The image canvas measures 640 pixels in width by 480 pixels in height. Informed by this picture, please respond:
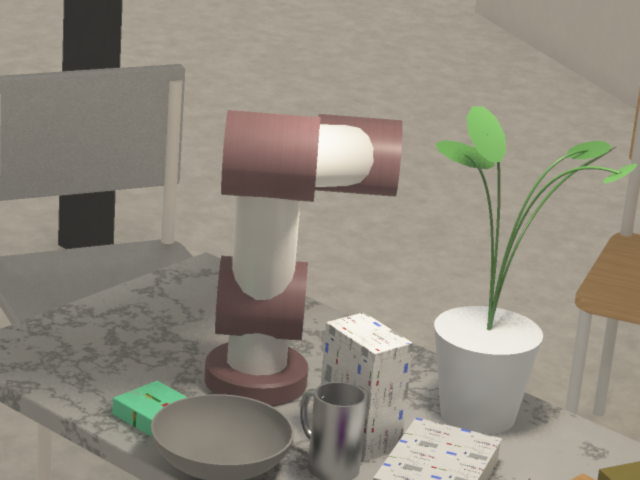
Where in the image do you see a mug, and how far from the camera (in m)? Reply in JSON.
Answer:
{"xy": [334, 430], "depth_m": 2.353}

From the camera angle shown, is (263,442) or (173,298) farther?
(173,298)

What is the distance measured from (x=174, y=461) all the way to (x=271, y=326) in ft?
0.907

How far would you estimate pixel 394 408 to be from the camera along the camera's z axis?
2.433 metres

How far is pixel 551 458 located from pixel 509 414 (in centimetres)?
8.7

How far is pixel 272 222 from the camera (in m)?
2.414

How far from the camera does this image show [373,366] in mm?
2379

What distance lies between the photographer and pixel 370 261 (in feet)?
16.687

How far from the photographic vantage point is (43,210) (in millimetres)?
5235

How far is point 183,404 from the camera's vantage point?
96.34 inches

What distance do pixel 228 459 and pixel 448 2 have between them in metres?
5.284

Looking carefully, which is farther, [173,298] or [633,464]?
[173,298]

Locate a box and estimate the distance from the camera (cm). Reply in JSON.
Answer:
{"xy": [372, 371], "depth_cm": 238.3}

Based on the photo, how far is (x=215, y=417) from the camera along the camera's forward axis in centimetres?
246.3

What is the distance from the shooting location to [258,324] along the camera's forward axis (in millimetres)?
2518

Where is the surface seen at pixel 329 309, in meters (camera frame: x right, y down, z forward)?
(0.015, 0.106, 2.851)

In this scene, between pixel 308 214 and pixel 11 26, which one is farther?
pixel 11 26

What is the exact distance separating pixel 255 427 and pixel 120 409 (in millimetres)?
185

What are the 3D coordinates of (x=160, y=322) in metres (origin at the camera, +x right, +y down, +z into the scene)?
(-0.236, 0.122, 2.765)
